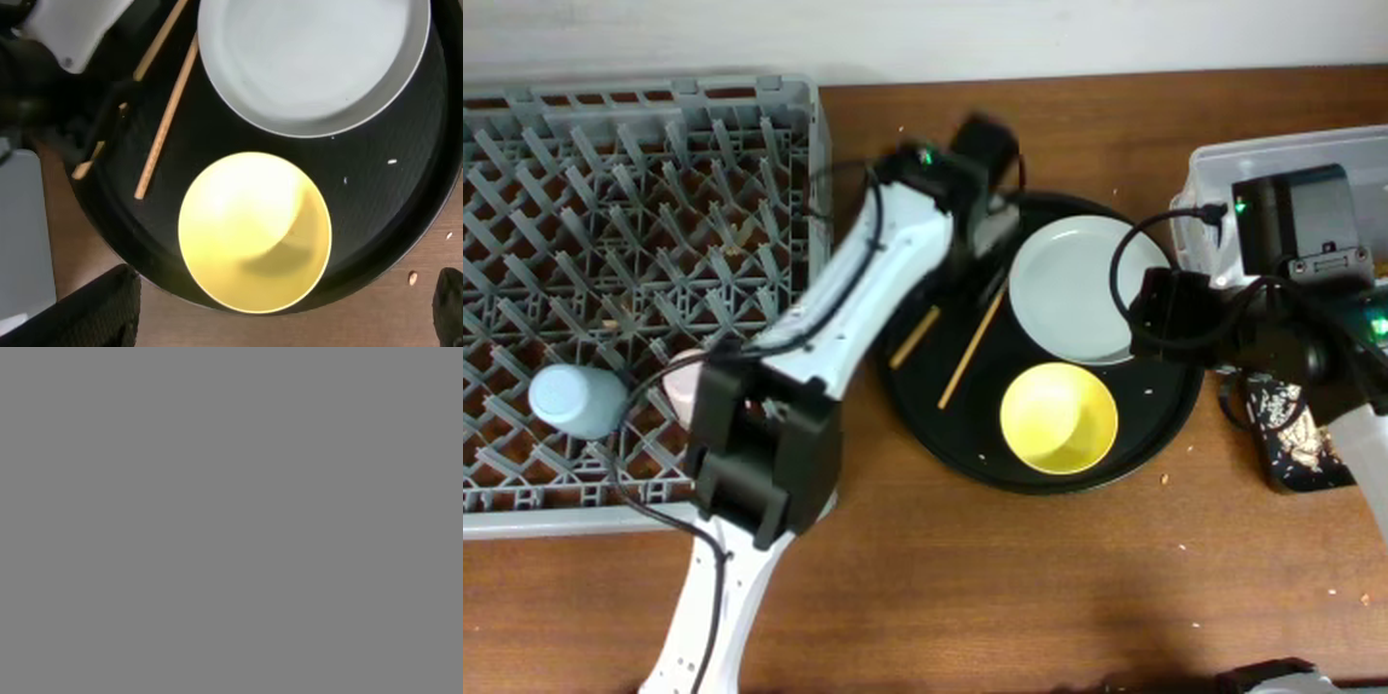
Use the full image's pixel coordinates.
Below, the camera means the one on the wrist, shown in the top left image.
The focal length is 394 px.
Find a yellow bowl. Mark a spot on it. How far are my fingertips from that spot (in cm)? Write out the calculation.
Where the fingertips would meet: at (283, 287), depth ≈ 9.5 cm
Yellow bowl: at (255, 229), depth ≈ 32.9 cm
Forward = object depth − fingertip depth = 32.9 − 9.5 = 23.4 cm
Right of the fingertips ≈ -2.4 cm
Down from the fingertips ≈ 3.7 cm
Total distance = √(forward² + right² + down²) = √(23.4² + (-2.4)² + 3.7²) = 23.8 cm
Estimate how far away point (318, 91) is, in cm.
32.4
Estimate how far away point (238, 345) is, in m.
0.346
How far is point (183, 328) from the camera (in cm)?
35.9
